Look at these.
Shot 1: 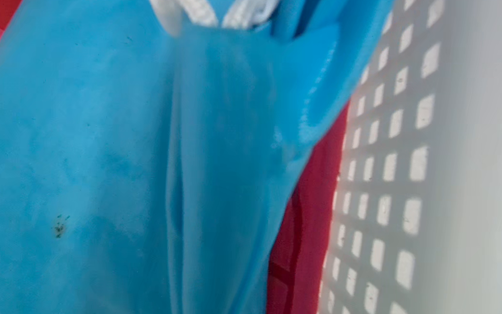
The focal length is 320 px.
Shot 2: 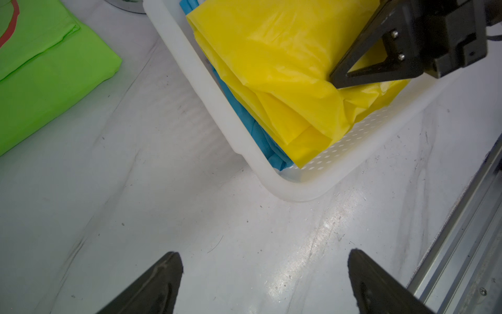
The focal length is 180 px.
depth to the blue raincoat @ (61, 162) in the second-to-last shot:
11 cm.
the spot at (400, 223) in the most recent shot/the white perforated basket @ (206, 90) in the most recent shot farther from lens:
The spot at (400, 223) in the most recent shot.
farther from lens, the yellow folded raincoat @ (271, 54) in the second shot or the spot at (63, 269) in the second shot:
The spot at (63, 269) in the second shot.
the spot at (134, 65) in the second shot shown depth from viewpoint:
23 cm.
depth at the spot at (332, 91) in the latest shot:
15 cm.
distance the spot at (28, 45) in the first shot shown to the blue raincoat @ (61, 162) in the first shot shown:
5 cm.
